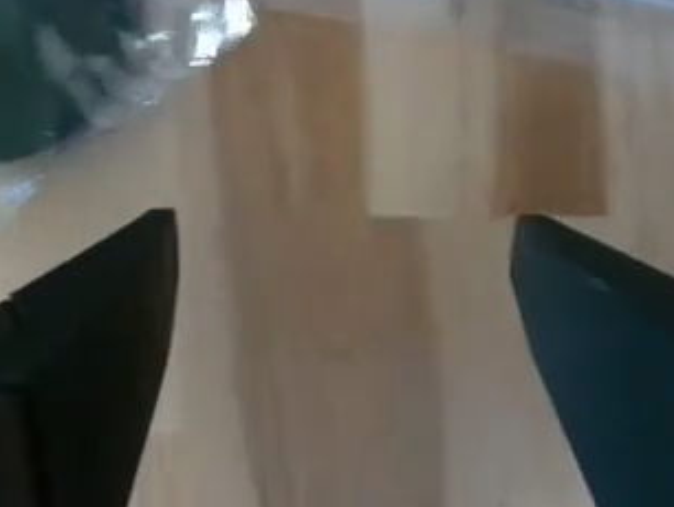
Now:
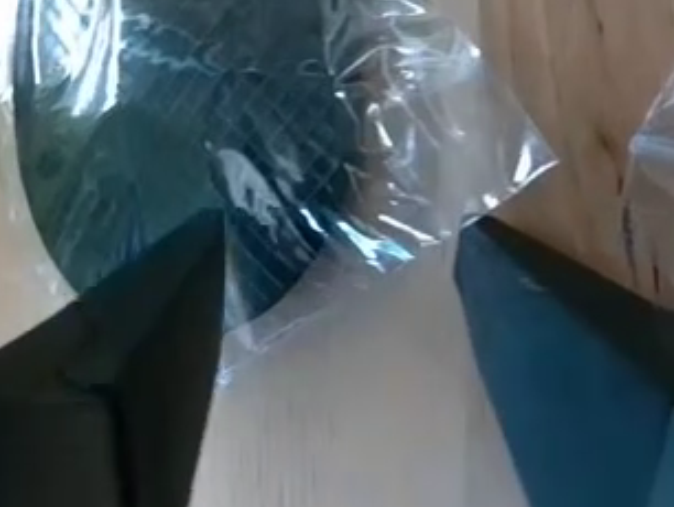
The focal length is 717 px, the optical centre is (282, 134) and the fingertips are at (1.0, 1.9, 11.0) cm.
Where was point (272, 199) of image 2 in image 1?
[67, 58]
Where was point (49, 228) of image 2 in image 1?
out of view
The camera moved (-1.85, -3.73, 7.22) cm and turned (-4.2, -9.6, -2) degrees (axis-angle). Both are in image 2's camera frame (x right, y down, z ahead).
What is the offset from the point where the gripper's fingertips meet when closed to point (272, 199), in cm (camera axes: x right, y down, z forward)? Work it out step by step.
Same point in image 1: (67, 58)
Lens distortion: small
With the camera's turn undone = (67, 58) rotated by (4.2, 9.6, 2) degrees = (195, 3)
Shift in y = 3 - 199 = -196 px
Pixels from centre = 3 - 134 = -131 px
Depth = (focal length * move down - pixels from centre * move ahead) / shift = (717 * (-3.73) - (-131) * 7.22) / (-196) = (-2674.41 - (-945.82)) / (-196) = -1728.59 / (-196) = 8.8 cm
Right of the camera = (x - centre x) * depth / focal length = (272 - 282) * 8.8 / 717 = -0.1 cm
Down from the camera = (y - centre y) * depth / focal length = (199 - 134) * 8.8 / 717 = 0.8 cm
From the fingertips = (right, down, depth) - fingertips = (-0.1, 0.8, 8.8) - (1.0, 1.9, 11.0) = (-1.1, -1.1, -2.2) cm
Is that point where the fingertips would close? maybe
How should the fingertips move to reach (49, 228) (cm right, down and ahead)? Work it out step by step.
Same point in image 1: out of view, so can't triangulate
Estimated depth ≈ 11.8 cm
Right of the camera = (x - centre x) * depth / focal length = (49 - 282) * 11.8 / 717 = -3.8 cm
Down from the camera = (y - centre y) * depth / focal length = (228 - 134) * 11.8 / 717 = 1.5 cm
From the fingertips = (right, down, depth) - fingertips = (-3.8, 1.5, 11.8) - (1.0, 1.9, 11.0) = (-4.8, -0.4, 0.8) cm
Is that point where the fingertips would close? maybe
